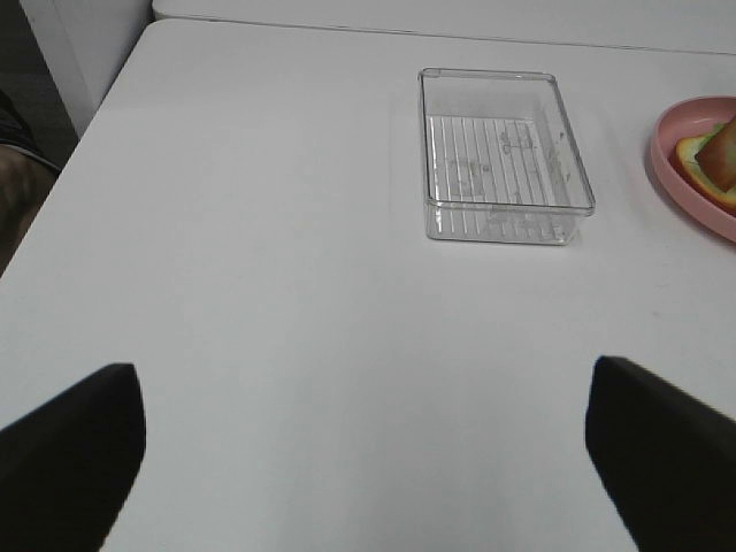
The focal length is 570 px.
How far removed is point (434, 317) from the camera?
0.43m

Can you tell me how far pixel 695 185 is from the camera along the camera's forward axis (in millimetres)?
512

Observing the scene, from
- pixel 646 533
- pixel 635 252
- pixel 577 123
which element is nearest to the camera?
pixel 646 533

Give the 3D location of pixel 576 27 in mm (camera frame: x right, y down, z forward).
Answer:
(265, -281, 719)

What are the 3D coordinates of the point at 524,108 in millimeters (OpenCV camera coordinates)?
(163, -146, 584)

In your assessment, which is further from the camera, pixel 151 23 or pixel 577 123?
pixel 151 23

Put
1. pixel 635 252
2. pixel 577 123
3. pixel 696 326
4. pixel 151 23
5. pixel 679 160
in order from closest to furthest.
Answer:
pixel 696 326
pixel 635 252
pixel 679 160
pixel 577 123
pixel 151 23

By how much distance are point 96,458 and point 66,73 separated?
54.3 centimetres

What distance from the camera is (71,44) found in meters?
0.53

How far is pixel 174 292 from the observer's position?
430 millimetres

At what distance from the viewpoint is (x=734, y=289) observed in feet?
1.51

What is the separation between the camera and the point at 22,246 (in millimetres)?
451

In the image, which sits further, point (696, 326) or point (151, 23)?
point (151, 23)

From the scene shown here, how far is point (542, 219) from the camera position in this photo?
1.502 ft

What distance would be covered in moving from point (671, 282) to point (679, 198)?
0.291ft

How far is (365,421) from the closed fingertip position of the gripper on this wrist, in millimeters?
262

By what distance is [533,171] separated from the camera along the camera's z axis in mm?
543

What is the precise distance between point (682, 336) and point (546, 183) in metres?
0.18

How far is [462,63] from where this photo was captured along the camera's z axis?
0.66 m

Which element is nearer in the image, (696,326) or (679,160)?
(696,326)

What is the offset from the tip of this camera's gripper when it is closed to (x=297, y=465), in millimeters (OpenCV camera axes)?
(-42, 100, 229)

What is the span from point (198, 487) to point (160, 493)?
0.02 metres

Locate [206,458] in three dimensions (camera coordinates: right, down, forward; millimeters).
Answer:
(-98, 127, 351)

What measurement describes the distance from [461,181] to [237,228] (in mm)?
210

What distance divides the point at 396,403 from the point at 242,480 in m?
0.11

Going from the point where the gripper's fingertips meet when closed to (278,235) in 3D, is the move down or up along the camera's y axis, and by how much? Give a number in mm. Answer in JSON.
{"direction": "up", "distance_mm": 45}

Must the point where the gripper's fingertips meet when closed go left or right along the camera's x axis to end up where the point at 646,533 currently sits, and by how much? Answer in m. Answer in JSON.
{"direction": "right", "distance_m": 0.050}
